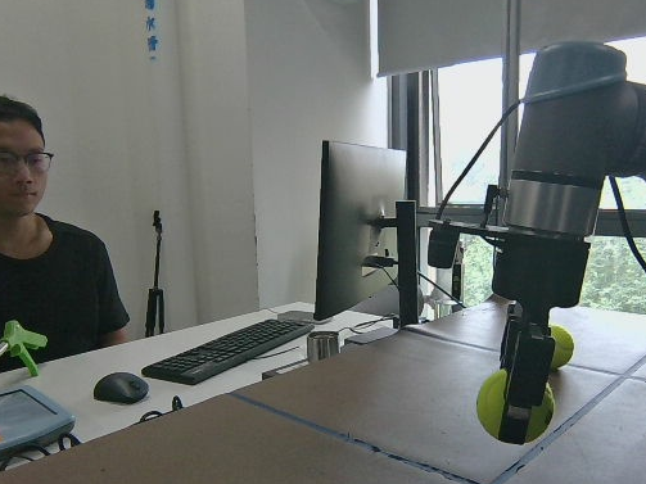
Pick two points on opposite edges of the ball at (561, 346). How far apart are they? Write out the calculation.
Actual span ≈ 5.6 cm
Endpoints: (561, 326), (562, 364)
Apparent span = √((562 - 561)² + (364 - 326)²) = 38 px
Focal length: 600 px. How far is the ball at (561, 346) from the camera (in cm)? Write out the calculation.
Distance = focal length · actual span / apparent span = 600 · 5.6 / 38 = 88.4 cm
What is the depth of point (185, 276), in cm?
268.1
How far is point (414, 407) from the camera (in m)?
0.761
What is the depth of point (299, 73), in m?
2.511
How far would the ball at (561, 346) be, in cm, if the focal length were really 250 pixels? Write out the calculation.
Distance = focal length · actual span / apparent span = 250 · 5.6 / 38 = 36.8 cm
